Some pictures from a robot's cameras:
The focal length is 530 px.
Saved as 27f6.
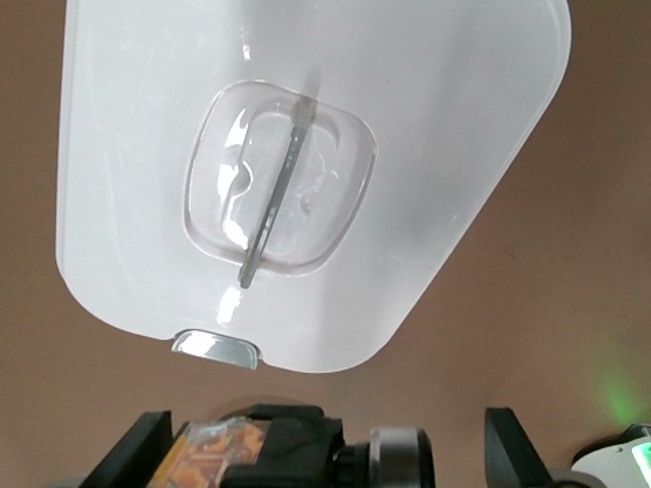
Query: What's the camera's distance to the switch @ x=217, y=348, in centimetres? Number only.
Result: 39.7
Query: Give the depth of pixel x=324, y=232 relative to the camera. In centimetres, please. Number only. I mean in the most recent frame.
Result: 32.7
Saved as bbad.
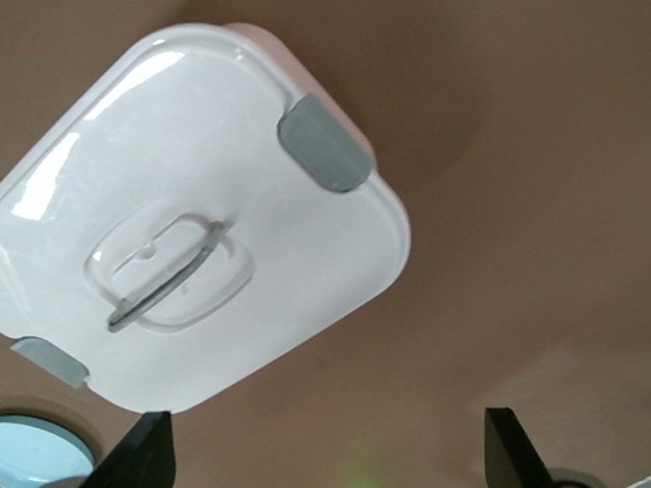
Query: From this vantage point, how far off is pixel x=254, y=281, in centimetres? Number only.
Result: 40.4
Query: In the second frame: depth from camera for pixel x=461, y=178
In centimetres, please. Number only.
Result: 51.1
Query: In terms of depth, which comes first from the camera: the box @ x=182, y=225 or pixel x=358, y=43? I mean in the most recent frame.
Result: box @ x=182, y=225
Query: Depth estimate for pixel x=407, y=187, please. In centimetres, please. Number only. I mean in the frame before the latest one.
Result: 30.1
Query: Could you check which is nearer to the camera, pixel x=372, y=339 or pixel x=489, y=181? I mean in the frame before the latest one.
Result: pixel x=489, y=181
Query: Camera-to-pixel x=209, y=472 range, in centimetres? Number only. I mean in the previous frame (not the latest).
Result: 13.2
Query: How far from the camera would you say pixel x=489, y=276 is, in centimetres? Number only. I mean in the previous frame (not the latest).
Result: 55.4
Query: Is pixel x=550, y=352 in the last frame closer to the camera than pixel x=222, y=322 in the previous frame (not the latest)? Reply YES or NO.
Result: NO.
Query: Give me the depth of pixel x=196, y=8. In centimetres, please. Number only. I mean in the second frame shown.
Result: 44.1
